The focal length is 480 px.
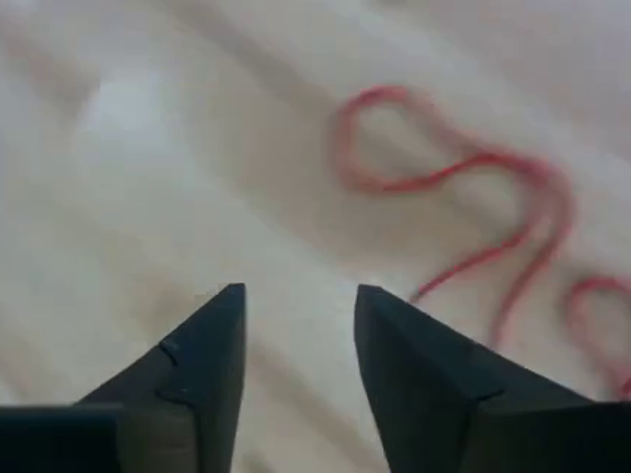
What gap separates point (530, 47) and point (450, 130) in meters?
0.035

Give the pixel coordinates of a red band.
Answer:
(552, 209)

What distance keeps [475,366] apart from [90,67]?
209 mm

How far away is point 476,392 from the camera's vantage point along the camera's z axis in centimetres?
6.4

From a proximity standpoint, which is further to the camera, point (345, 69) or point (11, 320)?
point (11, 320)

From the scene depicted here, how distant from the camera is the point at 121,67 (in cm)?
20.3

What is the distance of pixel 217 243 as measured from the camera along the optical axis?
0.664ft

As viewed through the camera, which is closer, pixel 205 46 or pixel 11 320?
pixel 205 46

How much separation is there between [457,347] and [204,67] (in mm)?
160

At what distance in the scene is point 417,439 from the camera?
0.253 feet

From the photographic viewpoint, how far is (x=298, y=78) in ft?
0.603

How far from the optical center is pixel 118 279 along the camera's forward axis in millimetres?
218

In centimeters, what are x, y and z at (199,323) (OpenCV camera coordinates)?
(-2.0, 1.5, 8.2)

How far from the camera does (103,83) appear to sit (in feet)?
0.678

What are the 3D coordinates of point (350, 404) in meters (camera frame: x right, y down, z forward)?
(0.013, 0.068, 0.196)

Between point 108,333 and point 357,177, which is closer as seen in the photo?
point 357,177

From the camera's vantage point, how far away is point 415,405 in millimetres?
78

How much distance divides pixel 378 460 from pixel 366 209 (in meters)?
0.101
